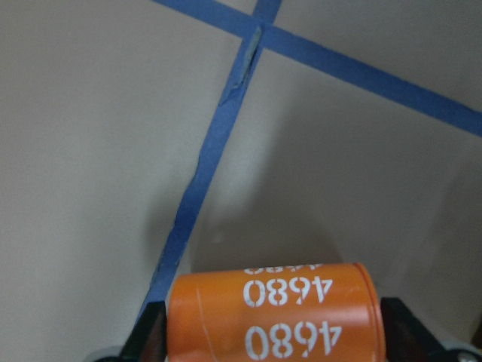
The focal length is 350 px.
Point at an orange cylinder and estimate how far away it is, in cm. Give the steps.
Pixel: (315, 312)
Endpoints: (168, 312), (379, 312)
Apparent span = 379 - 168 = 211 px
Real span: about 8.0 cm
Depth = focal length * real span / apparent span = 350 * 8.0 / 211 = 13.3 cm
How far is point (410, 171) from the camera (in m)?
0.16
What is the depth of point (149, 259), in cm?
17.2
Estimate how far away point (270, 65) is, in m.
0.15
